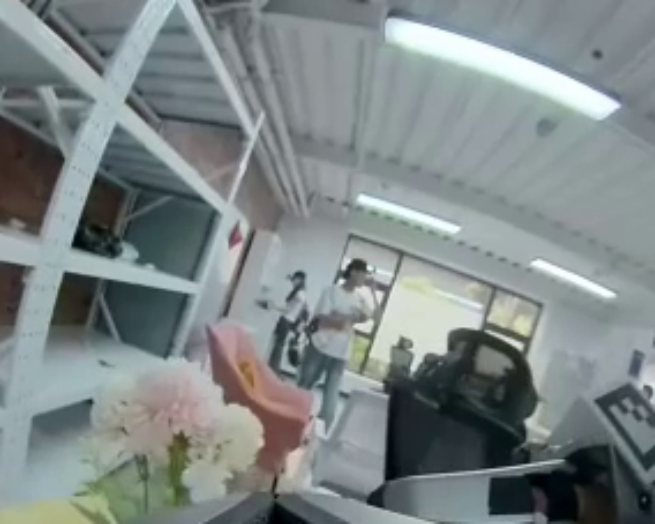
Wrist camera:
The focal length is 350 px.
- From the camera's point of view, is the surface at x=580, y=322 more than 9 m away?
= no
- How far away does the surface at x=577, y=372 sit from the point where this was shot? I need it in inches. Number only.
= 184.5
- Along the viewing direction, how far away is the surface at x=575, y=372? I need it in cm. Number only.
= 468.1
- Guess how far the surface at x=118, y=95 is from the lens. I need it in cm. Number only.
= 77.0
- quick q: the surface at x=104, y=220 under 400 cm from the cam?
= yes
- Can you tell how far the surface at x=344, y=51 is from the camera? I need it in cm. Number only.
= 238.7
